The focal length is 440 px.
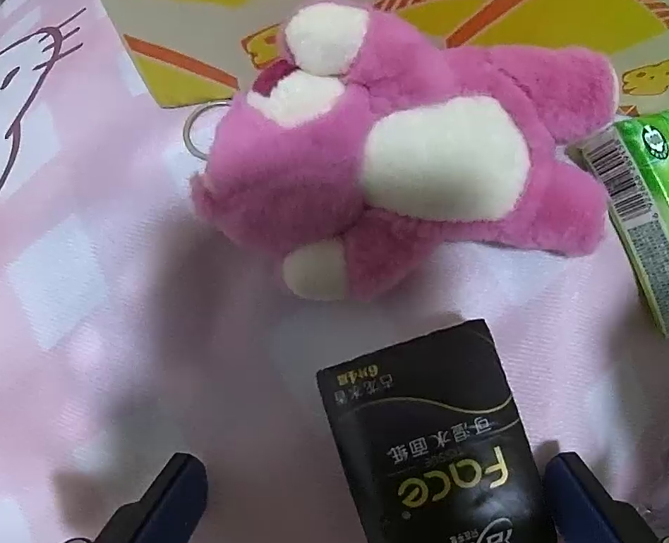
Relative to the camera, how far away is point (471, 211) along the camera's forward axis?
0.344ft

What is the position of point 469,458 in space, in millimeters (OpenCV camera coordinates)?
(31, 43, 90)

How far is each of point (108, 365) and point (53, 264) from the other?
43mm

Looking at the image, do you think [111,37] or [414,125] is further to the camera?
[111,37]

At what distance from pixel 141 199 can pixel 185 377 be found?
0.197ft

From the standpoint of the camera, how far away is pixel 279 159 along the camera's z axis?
96mm

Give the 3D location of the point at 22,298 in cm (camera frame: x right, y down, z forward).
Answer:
(-11.0, 0.5, 12.5)

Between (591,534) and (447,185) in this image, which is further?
(447,185)

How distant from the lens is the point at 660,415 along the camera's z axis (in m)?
0.112

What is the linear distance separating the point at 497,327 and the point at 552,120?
2.41 inches

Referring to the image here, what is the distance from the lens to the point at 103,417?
0.114m

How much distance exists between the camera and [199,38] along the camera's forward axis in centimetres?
11.0

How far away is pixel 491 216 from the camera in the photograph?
0.106m

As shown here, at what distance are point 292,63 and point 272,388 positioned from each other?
8.5cm

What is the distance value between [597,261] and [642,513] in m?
0.089

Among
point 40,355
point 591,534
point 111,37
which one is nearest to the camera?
point 591,534

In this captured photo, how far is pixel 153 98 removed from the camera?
0.135m

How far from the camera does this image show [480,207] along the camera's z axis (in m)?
0.105

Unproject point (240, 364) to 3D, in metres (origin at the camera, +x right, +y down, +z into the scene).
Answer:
(-0.027, 0.026, 0.119)

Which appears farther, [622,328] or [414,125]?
[622,328]

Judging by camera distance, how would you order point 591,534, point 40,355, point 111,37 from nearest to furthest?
point 591,534, point 40,355, point 111,37

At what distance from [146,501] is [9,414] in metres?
0.075

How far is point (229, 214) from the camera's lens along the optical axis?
10.0 cm
